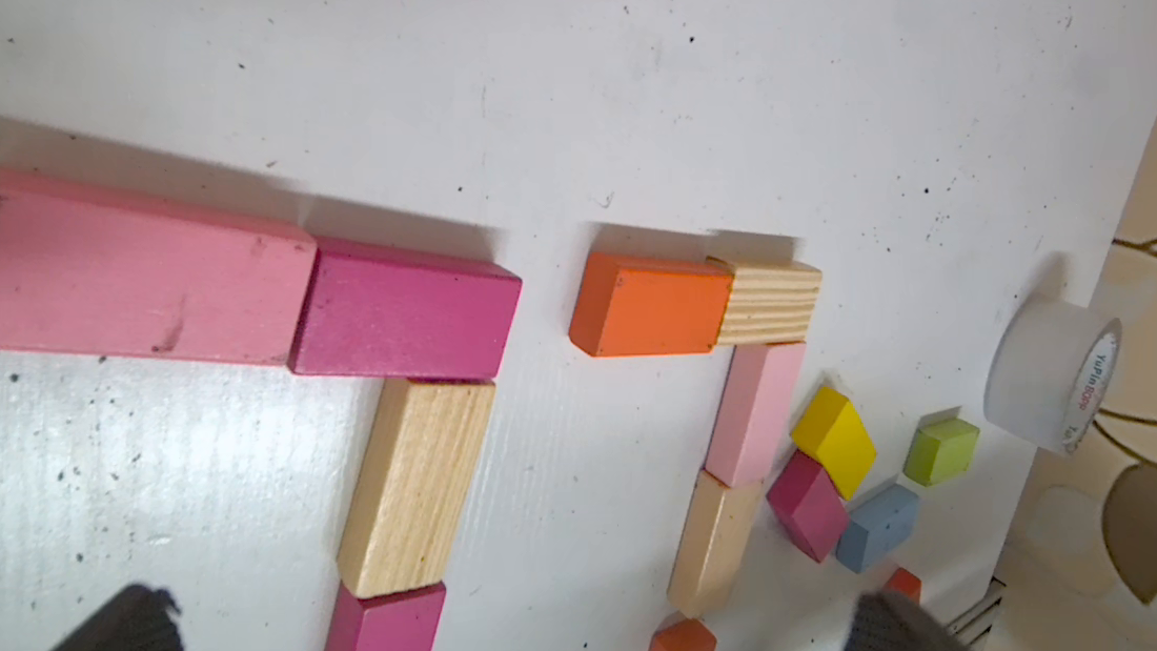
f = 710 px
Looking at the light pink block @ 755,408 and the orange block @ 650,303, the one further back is the light pink block.
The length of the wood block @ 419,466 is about 2.3 in.
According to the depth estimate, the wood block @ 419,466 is 7.6 in from the camera.
